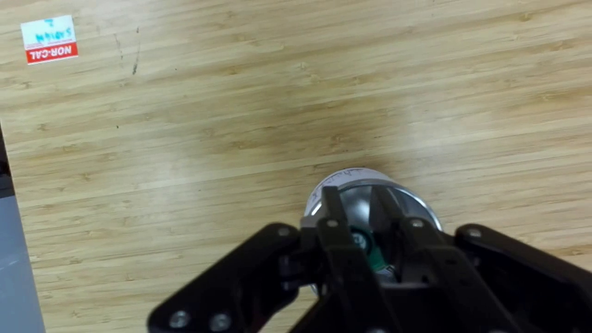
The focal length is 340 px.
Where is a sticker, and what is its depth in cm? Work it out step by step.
Position in the image: (50, 41)
Opposite edges: (23, 43), (75, 35)
Size in pixels = sqrt((75 - 23)^2 + (43 - 35)^2) = 53 px
Actual size ≈ 4.8 cm
Depth = focal length * actual size / size in pixels = 340 * 4.8 / 53 = 30.8 cm
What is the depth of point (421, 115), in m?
0.28
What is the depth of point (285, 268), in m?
0.12
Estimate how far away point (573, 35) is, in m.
0.26
